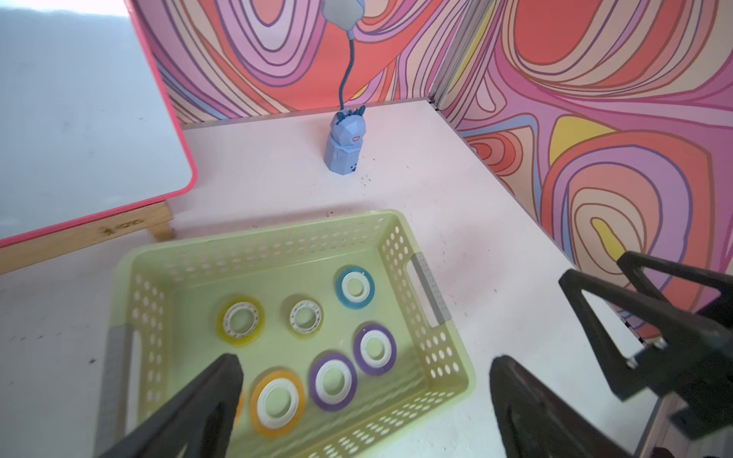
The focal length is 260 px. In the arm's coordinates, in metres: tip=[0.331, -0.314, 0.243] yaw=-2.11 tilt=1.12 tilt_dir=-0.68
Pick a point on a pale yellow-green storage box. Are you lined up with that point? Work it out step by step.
Pale yellow-green storage box: at (176, 282)
Going straight down, the gripper lands at: (309, 407)
Error right in the image ≈ -0.160 m
Error up in the image ≈ 0.105 m
Image right, in the arm's axes = (cos(yaw), sin(yaw)) = (cos(-2.11), sin(-2.11)) = (-0.513, -0.858)
Image up, in the arm's axes = (-sin(yaw), cos(yaw)) = (0.858, -0.513)
Move = error right * image right + error up * image up = -0.160 * (-0.513, -0.858) + 0.105 * (0.858, -0.513) = (0.172, 0.083) m
Target = tip + move = (0.331, -0.314) + (0.172, 0.083) = (0.503, -0.231) m
Length of the move = sqrt(0.172^2 + 0.083^2) = 0.191 m
Lined up (within 0.02 m)? 0.191 >= 0.02, so no
